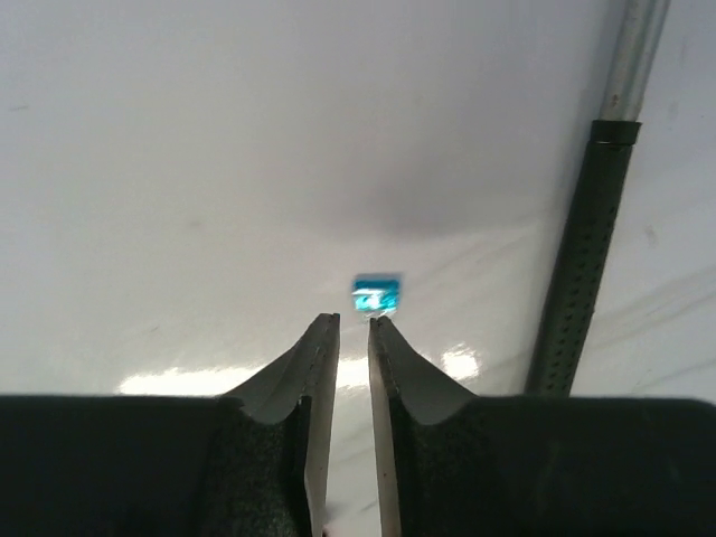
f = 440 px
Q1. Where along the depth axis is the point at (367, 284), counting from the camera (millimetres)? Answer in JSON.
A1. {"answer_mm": 183}

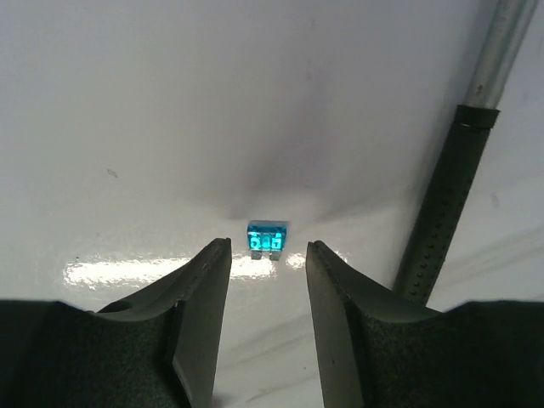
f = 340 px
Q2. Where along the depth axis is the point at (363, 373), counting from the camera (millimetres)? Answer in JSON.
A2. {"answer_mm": 60}

